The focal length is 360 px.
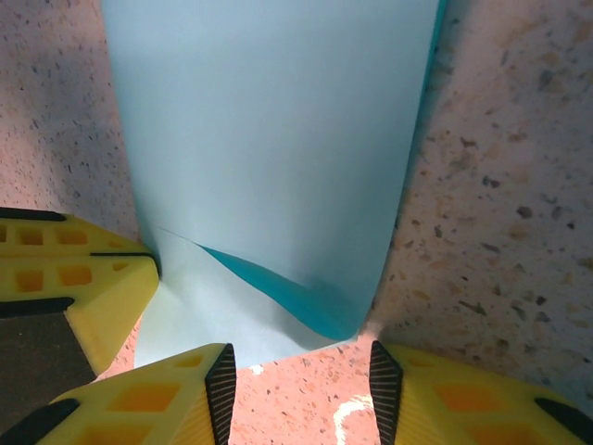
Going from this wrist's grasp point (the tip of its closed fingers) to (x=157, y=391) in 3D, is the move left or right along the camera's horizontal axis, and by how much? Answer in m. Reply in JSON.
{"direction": "left", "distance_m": 0.028}

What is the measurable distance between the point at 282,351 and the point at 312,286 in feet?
0.101

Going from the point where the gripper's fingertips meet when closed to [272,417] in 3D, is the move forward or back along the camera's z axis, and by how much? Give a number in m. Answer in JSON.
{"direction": "forward", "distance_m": 0.039}

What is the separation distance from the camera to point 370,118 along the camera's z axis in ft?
0.247

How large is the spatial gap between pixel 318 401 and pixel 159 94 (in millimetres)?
108

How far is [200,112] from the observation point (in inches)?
4.05

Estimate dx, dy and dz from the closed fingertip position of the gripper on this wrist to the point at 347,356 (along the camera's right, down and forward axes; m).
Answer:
(0.012, 0.002, 0.007)

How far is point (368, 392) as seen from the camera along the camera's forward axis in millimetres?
100

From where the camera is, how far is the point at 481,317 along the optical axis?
7.5 centimetres

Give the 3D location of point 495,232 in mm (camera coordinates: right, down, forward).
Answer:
(37, 1, 68)

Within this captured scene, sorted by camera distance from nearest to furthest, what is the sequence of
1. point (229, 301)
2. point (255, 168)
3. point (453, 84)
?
point (453, 84), point (255, 168), point (229, 301)

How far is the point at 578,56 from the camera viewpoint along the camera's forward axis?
2.12 inches

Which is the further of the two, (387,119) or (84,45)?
(84,45)

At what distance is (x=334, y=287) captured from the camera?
0.313 feet

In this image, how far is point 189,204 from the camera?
0.391 ft

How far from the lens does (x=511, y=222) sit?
0.217 ft

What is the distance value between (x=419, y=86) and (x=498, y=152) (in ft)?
0.061

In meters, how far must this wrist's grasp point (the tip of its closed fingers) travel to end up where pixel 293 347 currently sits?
0.020

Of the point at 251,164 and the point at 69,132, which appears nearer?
the point at 251,164

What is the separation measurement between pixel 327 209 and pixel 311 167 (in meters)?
0.011

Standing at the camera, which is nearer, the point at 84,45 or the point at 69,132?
the point at 84,45

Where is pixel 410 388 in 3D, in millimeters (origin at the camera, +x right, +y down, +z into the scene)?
(21, 30, 66)

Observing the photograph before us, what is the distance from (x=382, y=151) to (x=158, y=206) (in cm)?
8.7

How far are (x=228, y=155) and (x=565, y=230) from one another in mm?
80

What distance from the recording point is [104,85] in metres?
0.126

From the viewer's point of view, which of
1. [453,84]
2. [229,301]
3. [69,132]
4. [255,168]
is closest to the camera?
[453,84]

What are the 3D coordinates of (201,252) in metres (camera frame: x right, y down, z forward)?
(-0.033, 0.009, 0.124)
